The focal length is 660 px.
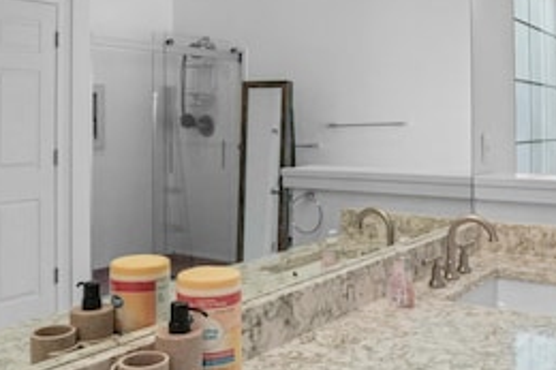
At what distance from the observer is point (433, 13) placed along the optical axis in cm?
199

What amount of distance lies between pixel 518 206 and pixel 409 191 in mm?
457

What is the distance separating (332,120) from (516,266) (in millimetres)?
922

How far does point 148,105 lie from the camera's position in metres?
1.13

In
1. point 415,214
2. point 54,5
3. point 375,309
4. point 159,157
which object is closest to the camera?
point 54,5

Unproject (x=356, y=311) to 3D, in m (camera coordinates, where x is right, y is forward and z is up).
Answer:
(0.20, 1.65, -0.31)

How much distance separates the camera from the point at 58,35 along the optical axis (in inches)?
39.2

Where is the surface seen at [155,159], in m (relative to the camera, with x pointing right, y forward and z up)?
(-0.21, 1.16, 0.05)

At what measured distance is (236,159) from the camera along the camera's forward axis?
136 centimetres

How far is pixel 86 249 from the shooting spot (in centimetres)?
109

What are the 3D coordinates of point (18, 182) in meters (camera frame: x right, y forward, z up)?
(-0.36, 0.98, 0.01)

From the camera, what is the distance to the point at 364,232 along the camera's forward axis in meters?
1.87

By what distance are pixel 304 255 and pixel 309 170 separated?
0.71 feet

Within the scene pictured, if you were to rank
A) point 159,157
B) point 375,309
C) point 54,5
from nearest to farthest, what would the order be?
point 54,5 → point 159,157 → point 375,309

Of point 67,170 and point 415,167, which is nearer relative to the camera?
point 67,170

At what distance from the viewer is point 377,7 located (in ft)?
5.70

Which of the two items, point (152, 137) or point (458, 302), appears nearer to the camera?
point (152, 137)

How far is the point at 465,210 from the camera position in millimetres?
2203

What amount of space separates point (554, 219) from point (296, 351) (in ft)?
3.96

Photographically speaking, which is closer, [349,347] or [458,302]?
[349,347]

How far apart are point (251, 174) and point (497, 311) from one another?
0.71 meters

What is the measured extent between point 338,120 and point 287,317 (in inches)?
19.8

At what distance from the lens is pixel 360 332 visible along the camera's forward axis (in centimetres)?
149
